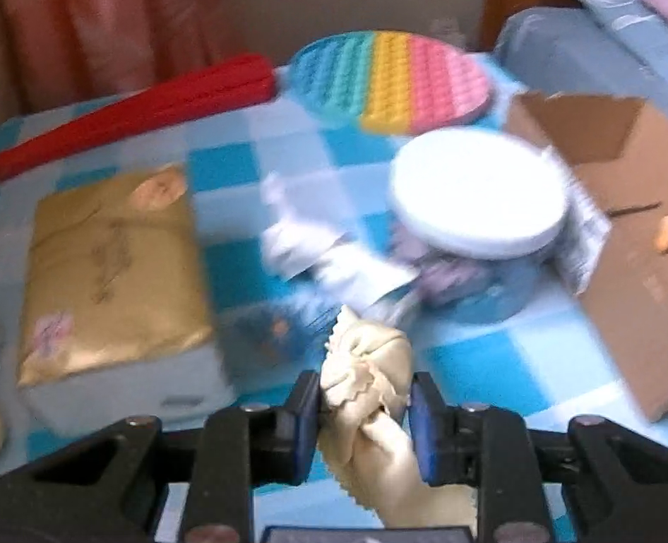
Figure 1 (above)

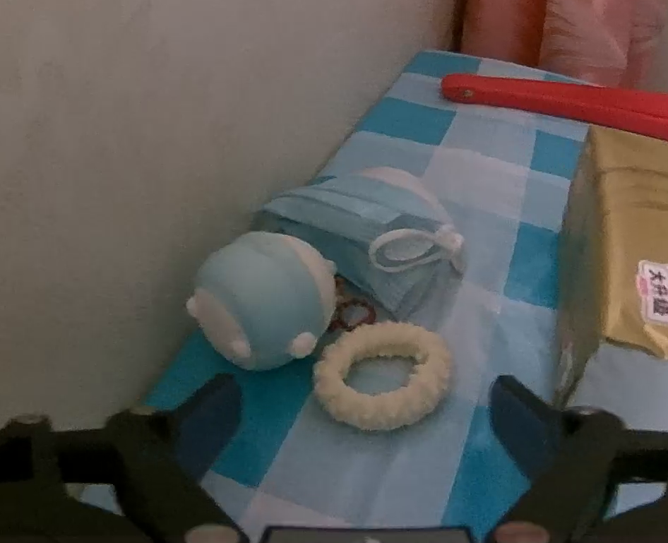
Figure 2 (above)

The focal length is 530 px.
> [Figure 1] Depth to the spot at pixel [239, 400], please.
Around 27.1 cm.
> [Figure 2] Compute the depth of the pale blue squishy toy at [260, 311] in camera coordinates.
It's roughly 16.8 cm from the lens.
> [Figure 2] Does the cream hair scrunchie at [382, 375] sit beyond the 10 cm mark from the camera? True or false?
true
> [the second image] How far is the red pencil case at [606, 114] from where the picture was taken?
Roughly 34.6 cm from the viewpoint.
